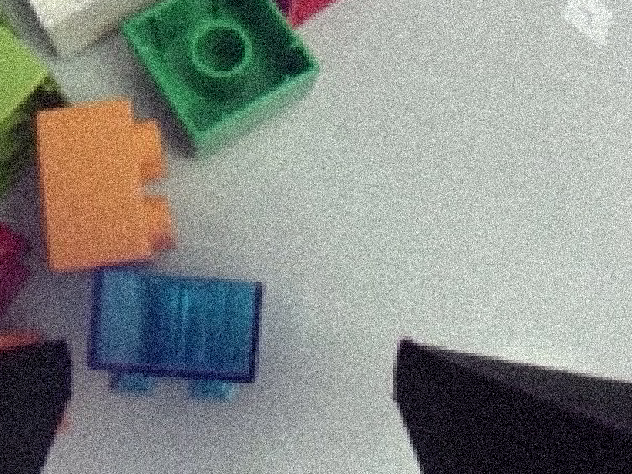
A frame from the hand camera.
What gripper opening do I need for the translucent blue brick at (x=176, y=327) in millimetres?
18 millimeters
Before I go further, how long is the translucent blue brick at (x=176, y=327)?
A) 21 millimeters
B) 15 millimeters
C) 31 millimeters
C
